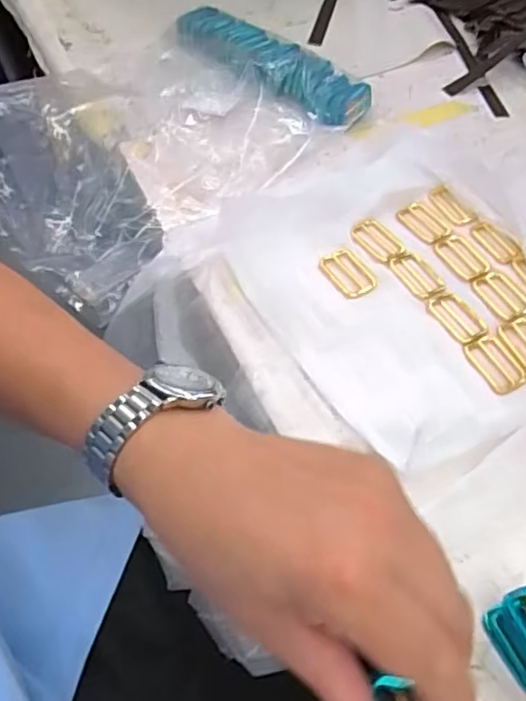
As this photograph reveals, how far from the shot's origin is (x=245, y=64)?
58.1 centimetres

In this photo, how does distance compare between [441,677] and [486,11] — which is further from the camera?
[486,11]

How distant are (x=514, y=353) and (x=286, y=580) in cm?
30.2

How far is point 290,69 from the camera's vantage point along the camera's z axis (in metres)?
0.58

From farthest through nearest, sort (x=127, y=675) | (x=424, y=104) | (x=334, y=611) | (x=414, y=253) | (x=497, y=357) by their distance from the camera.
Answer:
(x=424, y=104) → (x=414, y=253) → (x=497, y=357) → (x=127, y=675) → (x=334, y=611)

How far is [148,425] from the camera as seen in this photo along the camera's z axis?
0.28m

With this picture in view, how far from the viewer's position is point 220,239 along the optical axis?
0.48m

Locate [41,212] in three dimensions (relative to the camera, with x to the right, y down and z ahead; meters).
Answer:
(-0.190, -0.118, 0.515)

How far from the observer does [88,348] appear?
33.1 centimetres

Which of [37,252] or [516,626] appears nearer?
[516,626]

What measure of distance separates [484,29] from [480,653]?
0.65m

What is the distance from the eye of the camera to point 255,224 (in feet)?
1.60

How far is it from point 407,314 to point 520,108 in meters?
0.33

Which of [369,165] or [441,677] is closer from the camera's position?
[441,677]

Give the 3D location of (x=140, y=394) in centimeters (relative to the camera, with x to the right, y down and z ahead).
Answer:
(-5.9, 2.0, 29.4)

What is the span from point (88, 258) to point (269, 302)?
0.16m

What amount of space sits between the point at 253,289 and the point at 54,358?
192 mm

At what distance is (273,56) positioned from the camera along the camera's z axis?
58.9cm

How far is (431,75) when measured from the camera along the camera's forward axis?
648 millimetres

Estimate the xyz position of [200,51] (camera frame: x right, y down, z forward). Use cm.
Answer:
(-6.3, -30.0, 60.1)

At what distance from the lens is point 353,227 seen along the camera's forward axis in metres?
0.51

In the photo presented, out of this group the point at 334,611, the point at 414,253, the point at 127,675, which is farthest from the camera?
the point at 414,253

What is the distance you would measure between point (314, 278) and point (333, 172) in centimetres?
11.2
